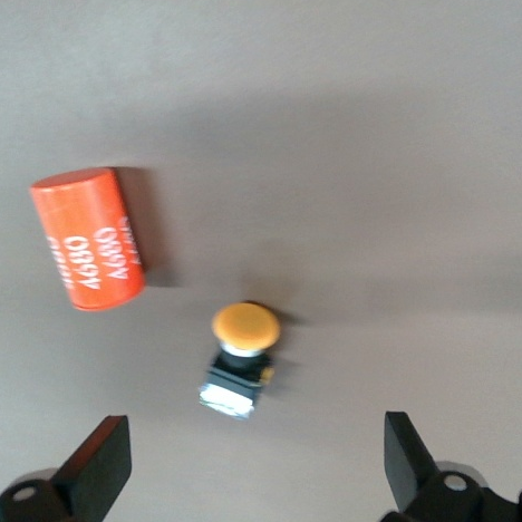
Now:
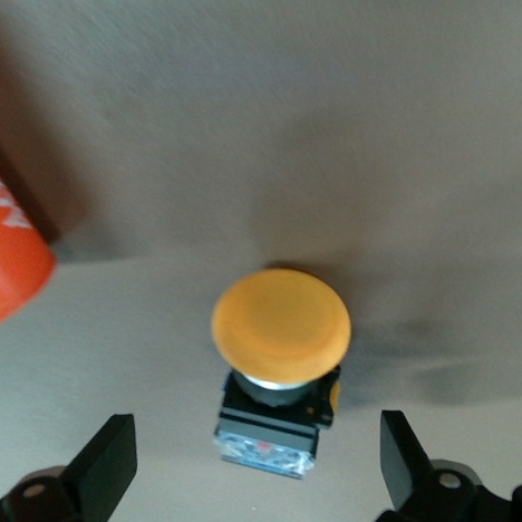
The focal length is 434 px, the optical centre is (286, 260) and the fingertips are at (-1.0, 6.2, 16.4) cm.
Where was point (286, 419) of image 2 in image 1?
[240, 377]
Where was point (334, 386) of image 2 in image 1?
[267, 368]
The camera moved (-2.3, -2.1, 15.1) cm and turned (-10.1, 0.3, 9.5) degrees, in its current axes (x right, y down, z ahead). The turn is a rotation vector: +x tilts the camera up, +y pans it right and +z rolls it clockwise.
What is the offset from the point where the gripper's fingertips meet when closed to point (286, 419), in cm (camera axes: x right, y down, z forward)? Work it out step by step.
In image 1: (240, 377)
Lens distortion: small
With the camera's turn undone = (240, 377) rotated by (10.1, -0.3, -9.5) degrees = (252, 304)
Shift in y = 304 - 419 = -115 px
Pixels from centre = 304 - 260 = 44 px
Depth = (focal length * move down - pixels from centre * move ahead) / shift = (434 * (-2.1) - 44 * 15.1) / (-115) = (-911.4 - 664.4) / (-115) = -1575.8 / (-115) = 13.7 cm
Right of the camera = (x - centre x) * depth / focal length = (286 - 286) * 13.7 / 434 = 0.0 cm
Down from the camera = (y - centre y) * depth / focal length = (419 - 260) * 13.7 / 434 = 5.0 cm
From the fingertips = (right, down, depth) - fingertips = (0.0, 5.0, 13.7) - (-1.0, 6.2, 16.4) = (1.0, -1.2, -2.7) cm
Between the fingers? maybe
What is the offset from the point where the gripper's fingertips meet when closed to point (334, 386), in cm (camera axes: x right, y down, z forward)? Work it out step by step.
In image 1: (267, 368)
Lens distortion: small
With the camera's turn undone = (267, 368) rotated by (10.1, -0.3, -9.5) degrees = (277, 292)
Shift in y = 292 - 386 = -94 px
Pixels from centre = 292 - 260 = 32 px
Depth = (focal length * move down - pixels from centre * move ahead) / shift = (434 * (-2.1) - 32 * 15.1) / (-94) = (-911.4 - 483.2) / (-94) = -1394.6 / (-94) = 14.8 cm
Right of the camera = (x - centre x) * depth / focal length = (334 - 286) * 14.8 / 434 = 1.6 cm
Down from the camera = (y - centre y) * depth / focal length = (386 - 260) * 14.8 / 434 = 4.3 cm
From the fingertips = (right, down, depth) - fingertips = (1.6, 4.3, 14.8) - (-1.0, 6.2, 16.4) = (2.6, -1.9, -1.6) cm
Between the fingers? no
